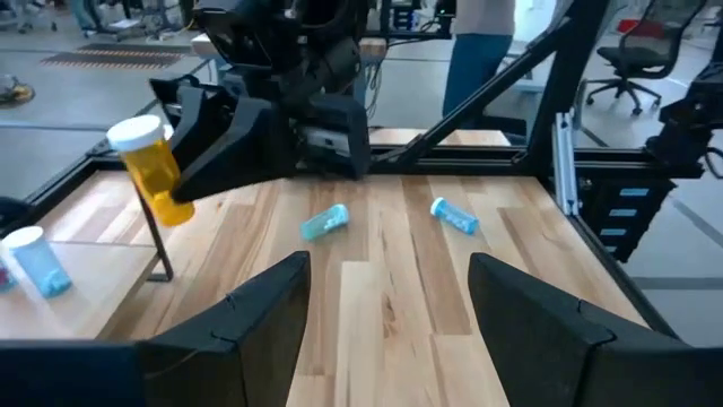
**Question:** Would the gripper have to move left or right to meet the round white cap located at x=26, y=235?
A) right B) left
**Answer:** B

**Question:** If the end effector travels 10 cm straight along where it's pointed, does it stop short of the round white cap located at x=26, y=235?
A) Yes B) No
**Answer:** A

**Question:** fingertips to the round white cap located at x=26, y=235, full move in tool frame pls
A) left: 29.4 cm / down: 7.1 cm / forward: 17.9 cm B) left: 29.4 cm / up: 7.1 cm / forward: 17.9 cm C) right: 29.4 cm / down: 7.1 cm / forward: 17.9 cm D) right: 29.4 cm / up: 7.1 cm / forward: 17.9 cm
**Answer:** A

